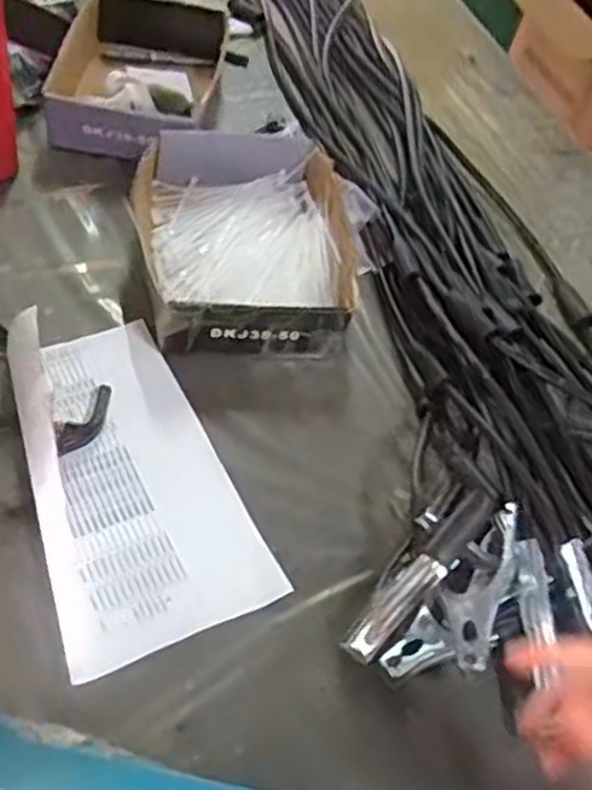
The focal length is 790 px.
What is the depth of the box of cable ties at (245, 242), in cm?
79.1
